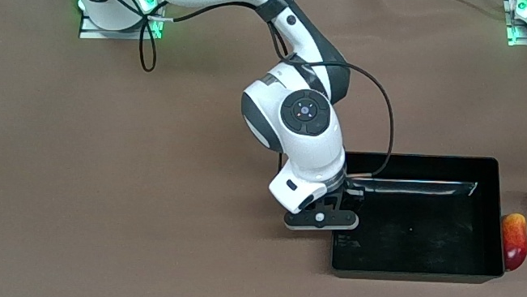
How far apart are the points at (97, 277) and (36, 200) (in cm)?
22.8
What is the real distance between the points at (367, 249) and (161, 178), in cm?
47.0
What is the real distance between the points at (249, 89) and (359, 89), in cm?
48.4
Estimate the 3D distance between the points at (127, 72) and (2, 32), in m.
0.334
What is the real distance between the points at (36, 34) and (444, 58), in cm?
97.3
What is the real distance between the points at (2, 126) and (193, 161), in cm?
44.1
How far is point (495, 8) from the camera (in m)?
1.286
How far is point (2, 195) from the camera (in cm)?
112.8
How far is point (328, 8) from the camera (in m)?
1.272
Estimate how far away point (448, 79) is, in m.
1.221
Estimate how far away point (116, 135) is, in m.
1.175
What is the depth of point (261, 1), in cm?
75.7
